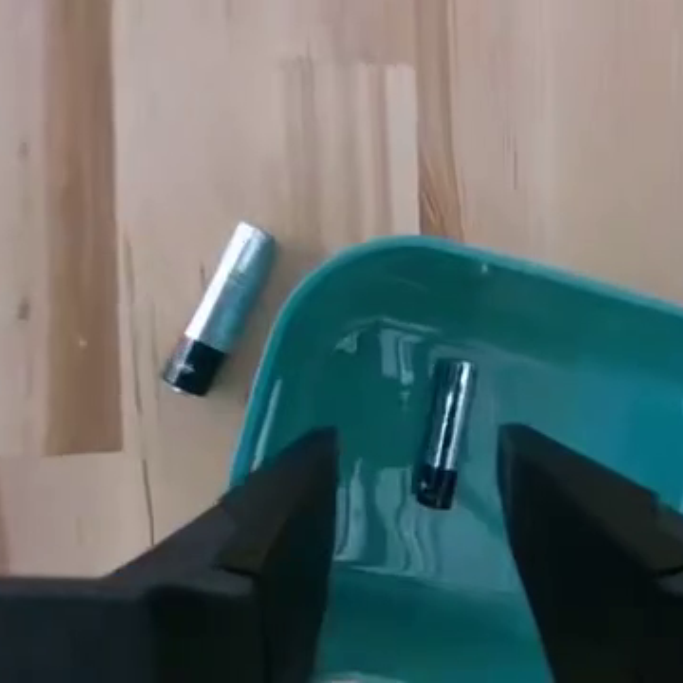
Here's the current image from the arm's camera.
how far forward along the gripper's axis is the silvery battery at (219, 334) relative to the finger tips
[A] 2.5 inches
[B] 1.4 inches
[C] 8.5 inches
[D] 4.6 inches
A
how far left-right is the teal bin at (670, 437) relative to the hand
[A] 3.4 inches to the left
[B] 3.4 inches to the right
B
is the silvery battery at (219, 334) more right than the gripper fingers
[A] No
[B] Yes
A
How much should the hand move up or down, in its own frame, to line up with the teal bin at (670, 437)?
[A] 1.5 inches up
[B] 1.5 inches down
B
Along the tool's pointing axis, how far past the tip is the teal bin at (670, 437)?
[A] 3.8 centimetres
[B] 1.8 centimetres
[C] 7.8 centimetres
C
